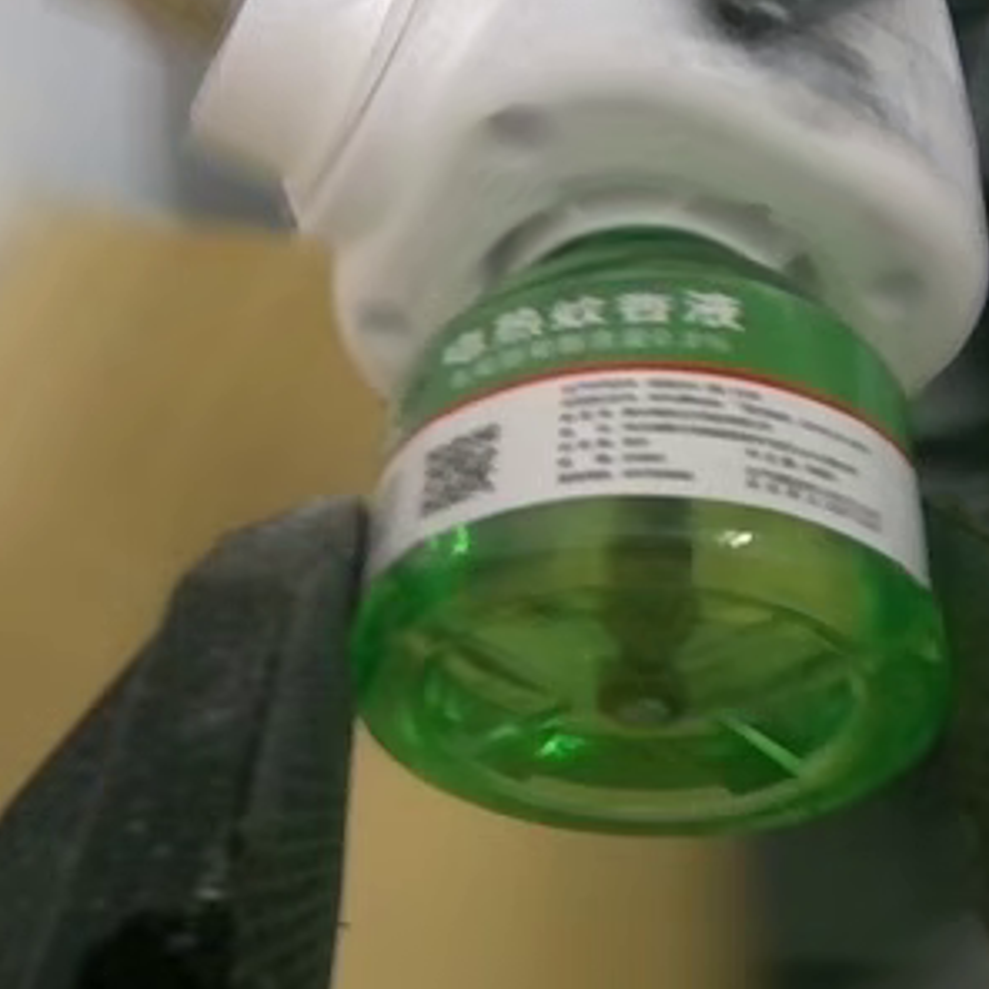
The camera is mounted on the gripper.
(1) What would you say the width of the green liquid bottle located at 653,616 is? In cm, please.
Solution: about 3.6 centimeters
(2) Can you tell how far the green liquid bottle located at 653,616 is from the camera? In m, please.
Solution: about 0.082 meters
